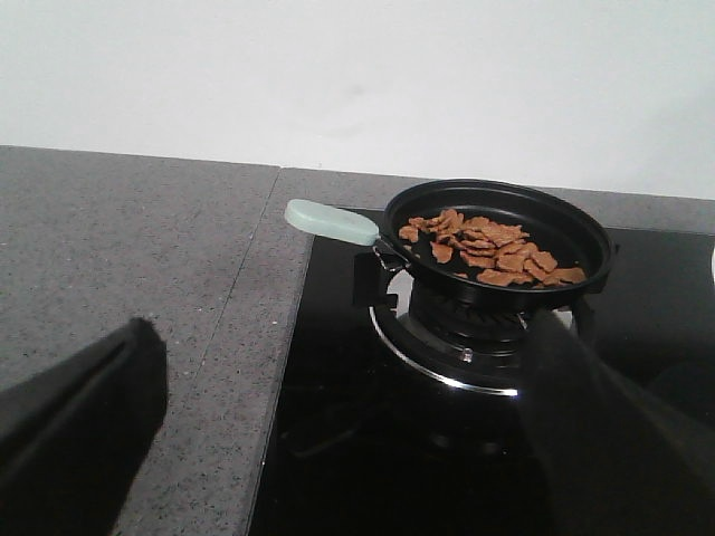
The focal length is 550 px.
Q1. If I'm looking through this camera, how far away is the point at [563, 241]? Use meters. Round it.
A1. ~0.44 m

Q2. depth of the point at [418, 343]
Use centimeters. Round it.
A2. ~40 cm

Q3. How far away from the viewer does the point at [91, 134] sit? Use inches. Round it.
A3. ~27 in

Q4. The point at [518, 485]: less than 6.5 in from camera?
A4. No

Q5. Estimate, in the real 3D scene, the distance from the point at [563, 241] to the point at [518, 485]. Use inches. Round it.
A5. ~8 in

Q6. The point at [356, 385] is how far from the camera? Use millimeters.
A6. ~382 mm

